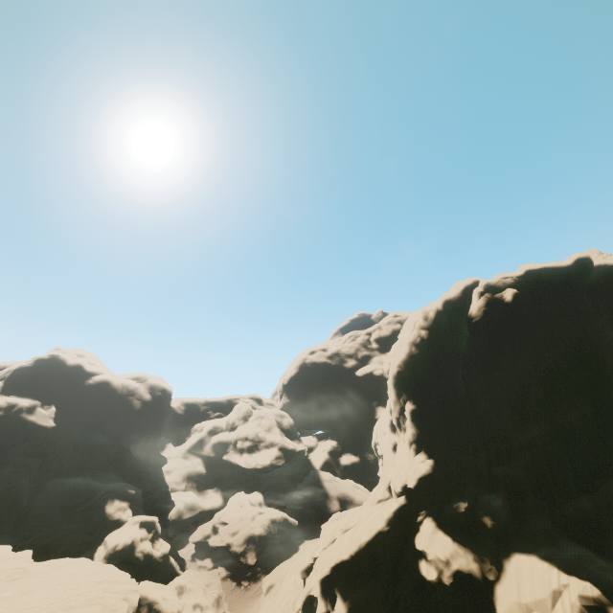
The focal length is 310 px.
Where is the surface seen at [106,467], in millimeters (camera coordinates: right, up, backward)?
(-39012, -31528, -59875)

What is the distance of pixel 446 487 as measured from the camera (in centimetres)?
2989

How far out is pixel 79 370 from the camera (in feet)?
228

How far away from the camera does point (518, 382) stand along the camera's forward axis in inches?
1184

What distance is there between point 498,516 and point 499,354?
13.7 meters

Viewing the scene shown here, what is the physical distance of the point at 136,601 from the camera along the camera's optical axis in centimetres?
3369

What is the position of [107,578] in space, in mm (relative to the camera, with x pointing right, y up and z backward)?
(-22533, -30786, -34750)

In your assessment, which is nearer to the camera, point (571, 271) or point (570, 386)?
point (570, 386)

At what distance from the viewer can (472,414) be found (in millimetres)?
31938

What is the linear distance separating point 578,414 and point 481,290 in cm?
1444

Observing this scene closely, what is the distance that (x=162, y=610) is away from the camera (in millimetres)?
35344

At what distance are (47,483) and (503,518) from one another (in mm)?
64311

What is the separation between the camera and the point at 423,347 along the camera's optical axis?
34.7 meters

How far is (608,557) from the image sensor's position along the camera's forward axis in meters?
21.7

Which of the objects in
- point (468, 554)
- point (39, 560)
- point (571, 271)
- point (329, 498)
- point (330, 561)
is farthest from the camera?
point (329, 498)

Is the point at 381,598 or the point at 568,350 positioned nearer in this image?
the point at 381,598

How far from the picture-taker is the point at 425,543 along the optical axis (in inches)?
1020

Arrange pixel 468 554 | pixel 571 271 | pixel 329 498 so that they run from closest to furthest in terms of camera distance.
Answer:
pixel 468 554 → pixel 571 271 → pixel 329 498

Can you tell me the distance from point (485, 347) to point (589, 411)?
1072 cm

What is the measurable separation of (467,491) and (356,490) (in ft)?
187

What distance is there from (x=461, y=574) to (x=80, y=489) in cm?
5693

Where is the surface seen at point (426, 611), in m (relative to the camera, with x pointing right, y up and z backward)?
(9.59, -24.34, -24.45)

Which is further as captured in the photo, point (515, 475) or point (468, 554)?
point (515, 475)
